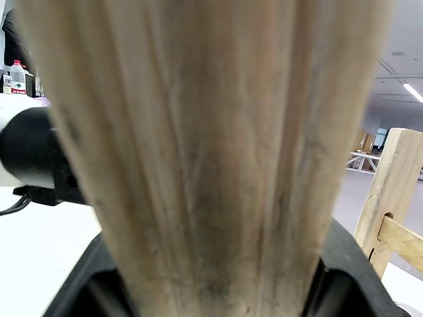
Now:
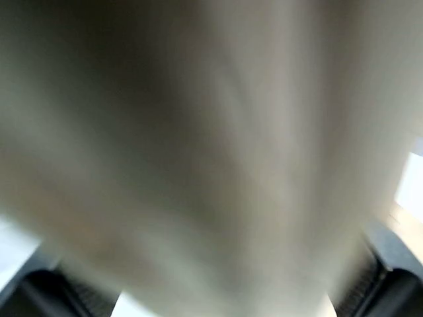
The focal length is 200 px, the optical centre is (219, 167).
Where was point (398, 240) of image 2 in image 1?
on the gripper
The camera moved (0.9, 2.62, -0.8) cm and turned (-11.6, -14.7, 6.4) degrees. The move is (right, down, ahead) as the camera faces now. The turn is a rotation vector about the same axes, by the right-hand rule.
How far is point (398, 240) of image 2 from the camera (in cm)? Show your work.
Match in image 1: it moves with the camera, so can't triangulate
Depth ≈ 6.4 cm
